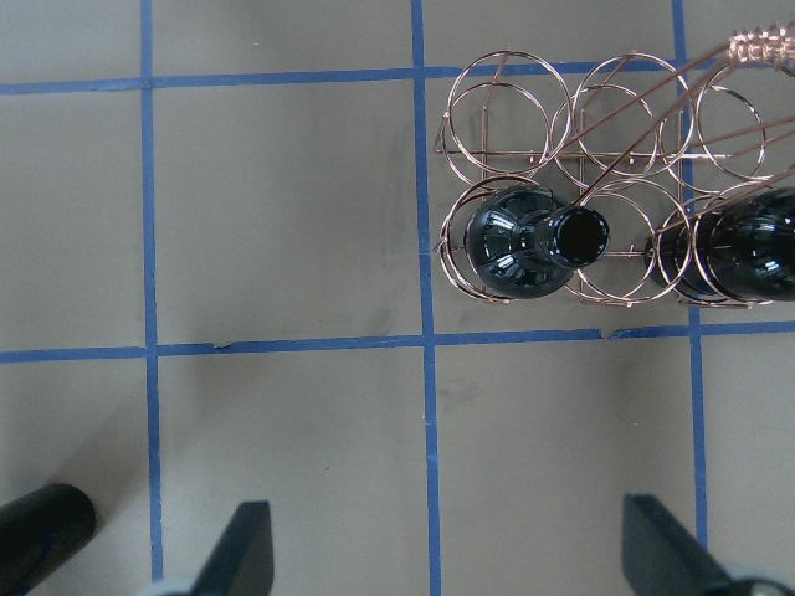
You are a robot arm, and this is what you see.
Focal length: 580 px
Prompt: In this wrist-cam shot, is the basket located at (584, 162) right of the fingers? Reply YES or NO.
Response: YES

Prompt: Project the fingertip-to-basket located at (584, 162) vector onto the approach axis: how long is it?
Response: about 37.2 centimeters

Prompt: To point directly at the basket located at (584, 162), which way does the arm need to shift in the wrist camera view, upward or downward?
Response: up

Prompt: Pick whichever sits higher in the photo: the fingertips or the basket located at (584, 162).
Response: the basket located at (584, 162)

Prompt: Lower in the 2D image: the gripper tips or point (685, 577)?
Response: point (685, 577)

